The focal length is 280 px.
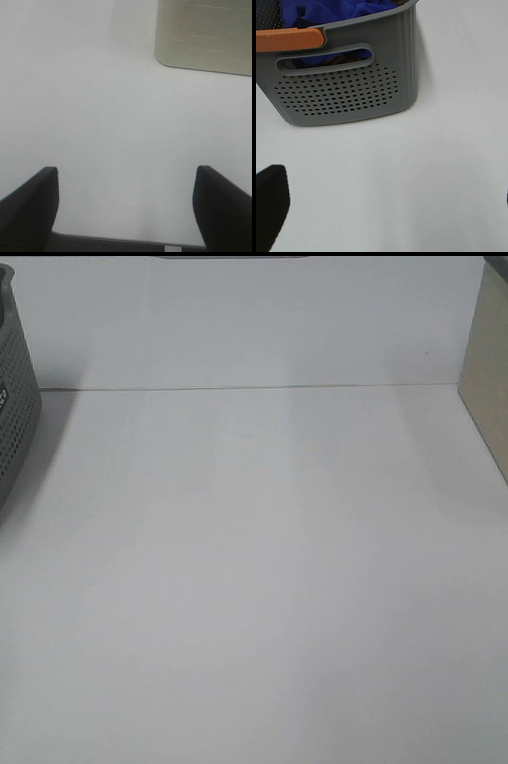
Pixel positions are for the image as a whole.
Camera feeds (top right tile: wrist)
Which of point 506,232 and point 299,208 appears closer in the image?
point 506,232

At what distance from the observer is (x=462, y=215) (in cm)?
35.2

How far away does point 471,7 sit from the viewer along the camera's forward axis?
2.048 feet

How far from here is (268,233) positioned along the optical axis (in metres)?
0.108

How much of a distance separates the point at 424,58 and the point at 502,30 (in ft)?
0.585

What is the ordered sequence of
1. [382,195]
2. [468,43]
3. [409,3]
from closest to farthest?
[409,3] → [382,195] → [468,43]

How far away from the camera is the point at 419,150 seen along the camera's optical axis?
416 mm

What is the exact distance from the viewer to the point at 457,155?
40.2 centimetres

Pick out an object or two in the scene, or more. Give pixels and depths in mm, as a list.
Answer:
- blue towel (332, 3): 529 mm
- grey perforated basket (348, 88): 391 mm

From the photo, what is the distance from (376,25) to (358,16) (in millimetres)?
208

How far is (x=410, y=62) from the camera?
0.382 m

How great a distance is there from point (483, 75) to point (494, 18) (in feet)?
0.599

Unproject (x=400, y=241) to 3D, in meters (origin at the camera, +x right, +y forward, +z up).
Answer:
(0.023, 0.345, -0.137)

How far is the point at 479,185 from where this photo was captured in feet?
1.218

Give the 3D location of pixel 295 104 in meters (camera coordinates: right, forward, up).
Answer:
(-0.126, 0.418, 0.032)

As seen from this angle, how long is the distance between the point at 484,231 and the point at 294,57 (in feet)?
1.002

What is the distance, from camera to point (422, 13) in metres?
0.634

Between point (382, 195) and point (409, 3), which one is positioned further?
point (382, 195)
